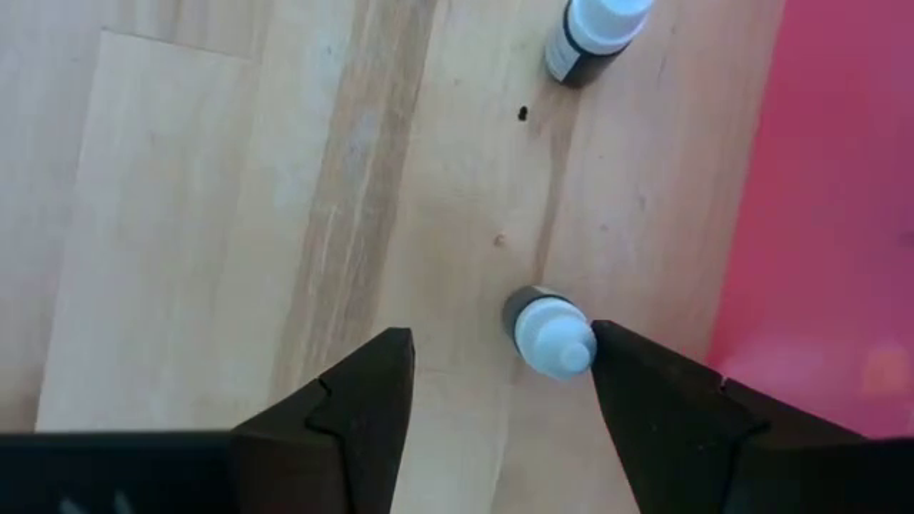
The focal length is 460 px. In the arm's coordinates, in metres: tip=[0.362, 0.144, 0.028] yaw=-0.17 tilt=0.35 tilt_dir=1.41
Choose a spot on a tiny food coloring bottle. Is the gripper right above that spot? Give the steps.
Tiny food coloring bottle: at (550, 336)
Going straight down, the gripper lands at: (496, 321)
Offset right in the picture ≈ 0.010 m
Offset up in the picture ≈ 0.002 m
Picture right, in the arm's axes = (cos(yaw), sin(yaw)) = (cos(-0.17), sin(-0.17)) = (0.986, -0.169)
Picture up, in the arm's axes = (-sin(yaw), cos(yaw)) = (0.169, 0.986)
Move = offset right × picture right + offset up × picture up = 0.010 × (0.986, -0.169) + 0.002 × (0.169, 0.986) = (0.010, 0.000) m
Goal = tip + move = (0.362, 0.144) + (0.010, 0.000) = (0.372, 0.144) m
Length of the move = √(0.010² + 0.000²) = 0.010 m
Lined up (within 0.02 m)? 0.010 < 0.02, so yes
